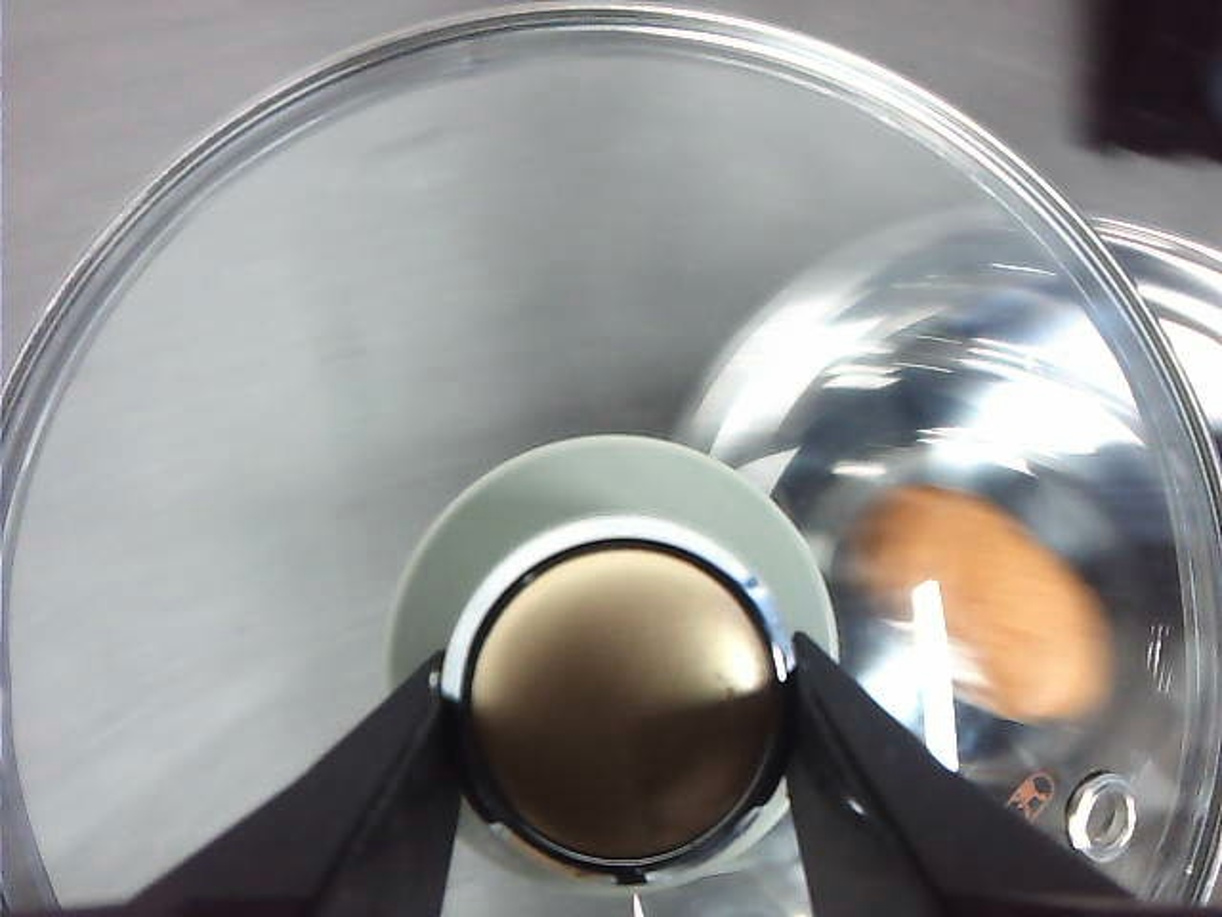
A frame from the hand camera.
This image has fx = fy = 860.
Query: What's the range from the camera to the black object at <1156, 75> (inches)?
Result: Roughly 15.5 in.
